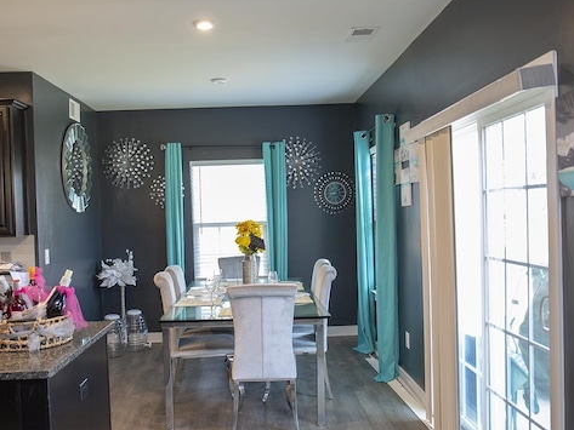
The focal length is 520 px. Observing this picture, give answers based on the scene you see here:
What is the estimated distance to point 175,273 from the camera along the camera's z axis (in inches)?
186

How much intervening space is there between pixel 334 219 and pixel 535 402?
375 cm

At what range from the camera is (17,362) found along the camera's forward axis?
196 cm

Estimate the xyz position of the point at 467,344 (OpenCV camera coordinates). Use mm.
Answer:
(1142, 822, 3297)

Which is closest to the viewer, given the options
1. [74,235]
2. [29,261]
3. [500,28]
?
[500,28]

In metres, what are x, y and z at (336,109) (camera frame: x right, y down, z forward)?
(0.58, -1.23, 6.08)

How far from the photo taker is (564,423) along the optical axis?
2054mm

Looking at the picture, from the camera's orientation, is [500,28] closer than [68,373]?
No

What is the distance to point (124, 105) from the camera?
574 cm

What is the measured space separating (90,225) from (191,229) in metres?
1.10

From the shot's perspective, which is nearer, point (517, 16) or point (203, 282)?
point (517, 16)

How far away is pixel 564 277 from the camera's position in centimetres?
205

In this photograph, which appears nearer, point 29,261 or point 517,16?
point 517,16

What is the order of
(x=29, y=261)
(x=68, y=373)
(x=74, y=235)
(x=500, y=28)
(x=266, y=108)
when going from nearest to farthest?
(x=68, y=373) → (x=500, y=28) → (x=29, y=261) → (x=74, y=235) → (x=266, y=108)

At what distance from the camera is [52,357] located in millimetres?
2008

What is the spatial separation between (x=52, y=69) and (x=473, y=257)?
139 inches

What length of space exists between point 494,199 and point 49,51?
3.18 m

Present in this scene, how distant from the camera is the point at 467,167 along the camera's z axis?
3.27m

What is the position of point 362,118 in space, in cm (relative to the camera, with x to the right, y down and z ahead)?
(83, -107, 575)

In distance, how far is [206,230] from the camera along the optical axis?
19.7 ft

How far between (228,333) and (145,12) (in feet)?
7.83

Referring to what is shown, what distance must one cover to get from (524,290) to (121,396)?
3140 mm

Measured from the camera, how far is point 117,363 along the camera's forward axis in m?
5.05
